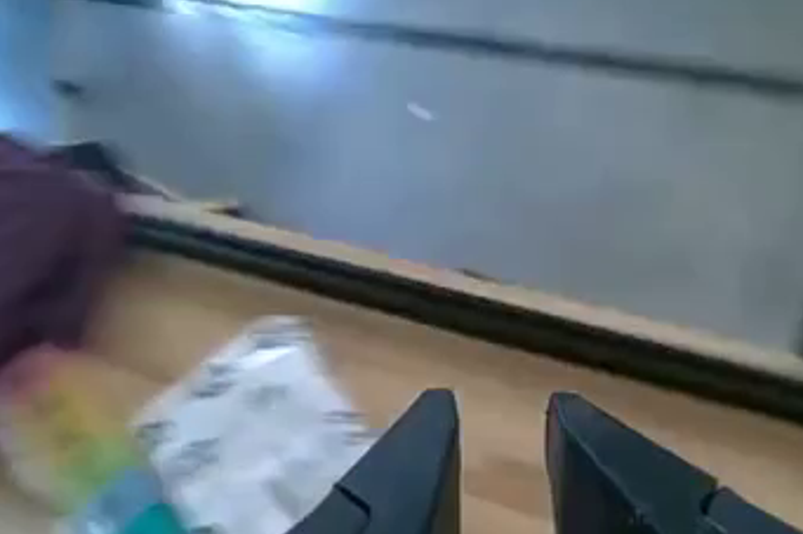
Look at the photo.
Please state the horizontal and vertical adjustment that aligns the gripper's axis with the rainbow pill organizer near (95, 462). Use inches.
Left: 8.3 inches, down: 7.5 inches
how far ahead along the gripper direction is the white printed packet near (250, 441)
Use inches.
10.2 inches
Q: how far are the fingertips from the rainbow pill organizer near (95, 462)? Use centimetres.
39.7 centimetres
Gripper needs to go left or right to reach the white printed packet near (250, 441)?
Left
